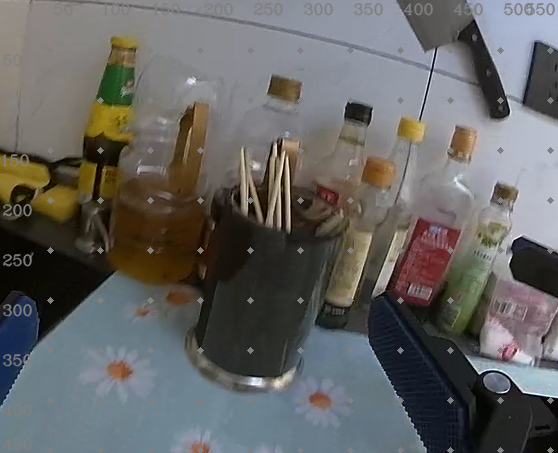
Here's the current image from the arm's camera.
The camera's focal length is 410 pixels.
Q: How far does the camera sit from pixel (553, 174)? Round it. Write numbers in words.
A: Nineteen inches.
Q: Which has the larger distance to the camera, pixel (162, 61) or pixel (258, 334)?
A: Pixel (162, 61).
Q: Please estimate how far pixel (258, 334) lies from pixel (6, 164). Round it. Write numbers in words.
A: Twenty inches.
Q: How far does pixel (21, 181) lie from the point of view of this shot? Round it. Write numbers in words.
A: Twenty inches.
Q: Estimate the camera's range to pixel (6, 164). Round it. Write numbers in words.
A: Twenty-two inches.
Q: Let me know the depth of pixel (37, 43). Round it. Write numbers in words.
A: Twenty inches.
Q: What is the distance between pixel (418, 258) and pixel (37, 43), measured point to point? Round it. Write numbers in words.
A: Twenty-five inches.
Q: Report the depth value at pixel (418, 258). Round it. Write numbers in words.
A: Nineteen inches.
